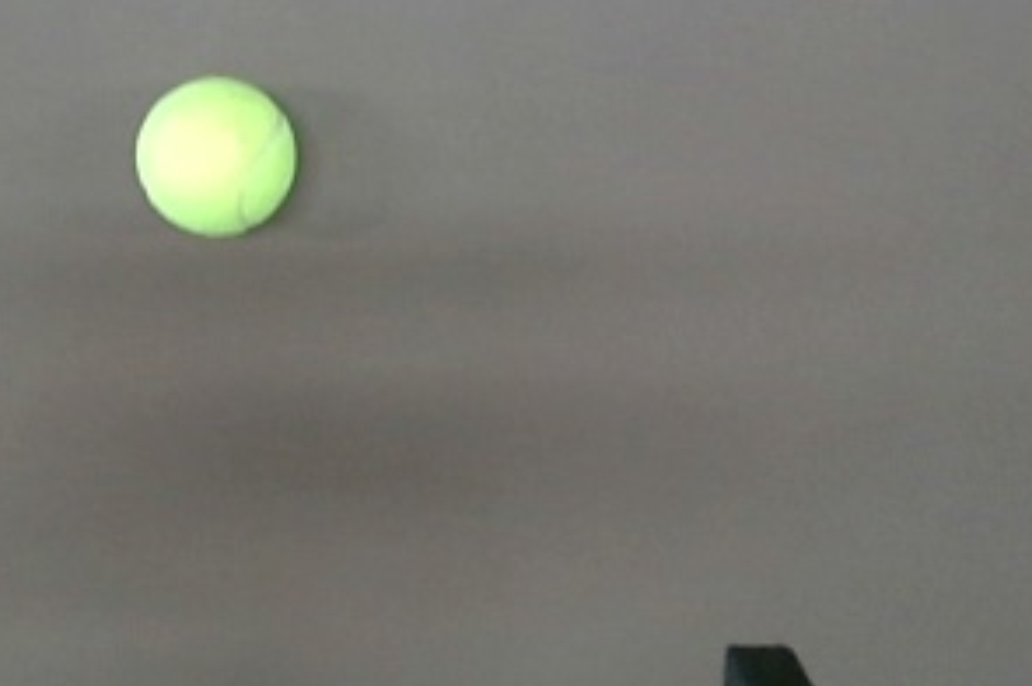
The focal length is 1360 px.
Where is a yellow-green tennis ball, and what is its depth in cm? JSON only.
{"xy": [211, 138], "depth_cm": 54.5}
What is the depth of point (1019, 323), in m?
0.616
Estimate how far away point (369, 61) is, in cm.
59.3
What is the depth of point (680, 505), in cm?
62.9
